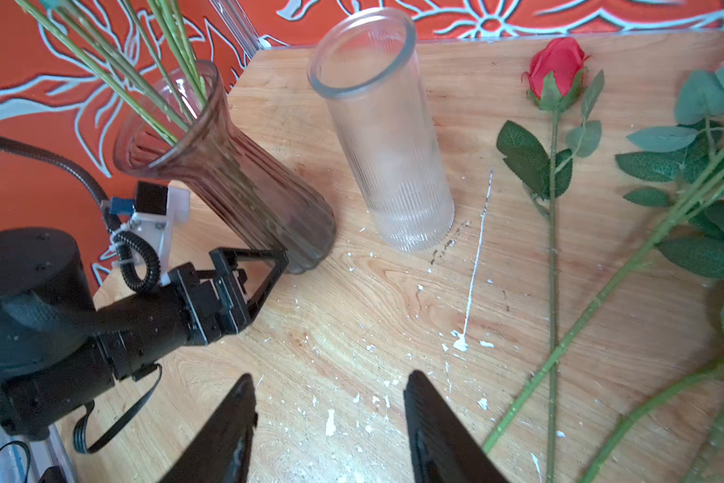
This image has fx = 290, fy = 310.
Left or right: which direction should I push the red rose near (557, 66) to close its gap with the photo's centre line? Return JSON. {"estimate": "left"}
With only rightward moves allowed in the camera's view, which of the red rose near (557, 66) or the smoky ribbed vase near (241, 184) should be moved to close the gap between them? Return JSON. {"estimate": "the smoky ribbed vase"}
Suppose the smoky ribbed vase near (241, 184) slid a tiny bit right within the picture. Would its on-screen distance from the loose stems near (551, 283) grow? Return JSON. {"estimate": "no"}
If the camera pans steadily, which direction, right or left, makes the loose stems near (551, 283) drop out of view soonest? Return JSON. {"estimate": "left"}
